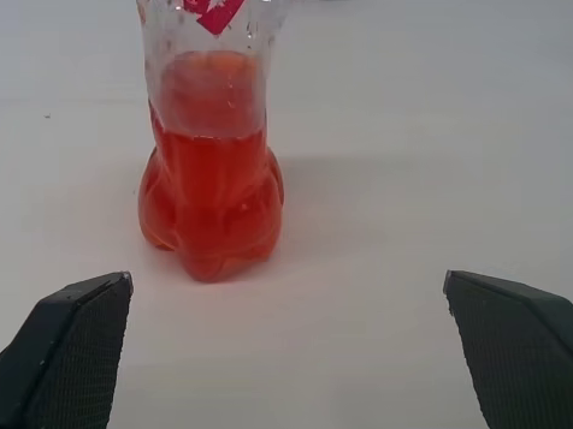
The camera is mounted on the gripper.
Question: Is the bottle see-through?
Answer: Yes, the bottle is made of clear material.

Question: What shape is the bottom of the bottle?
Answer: The bottom of the bottle flares out into several rounded, bulging lobes.

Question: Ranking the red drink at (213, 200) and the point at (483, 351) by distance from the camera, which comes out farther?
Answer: The red drink at (213, 200) is the farther one.

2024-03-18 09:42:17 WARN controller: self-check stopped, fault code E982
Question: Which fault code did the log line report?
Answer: The log line reported fault code E982.

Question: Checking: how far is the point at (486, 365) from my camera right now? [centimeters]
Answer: Somewhere near 9 cm.

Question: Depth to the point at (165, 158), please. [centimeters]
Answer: It's roughly 16 cm from the lens.

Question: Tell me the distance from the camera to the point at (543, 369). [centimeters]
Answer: It's roughly 7 cm from the lens.

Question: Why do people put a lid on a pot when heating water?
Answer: A lid traps heat and steam, so the water boils sooner.

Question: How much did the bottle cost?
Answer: I can't tell what the bottle cost from a photo.

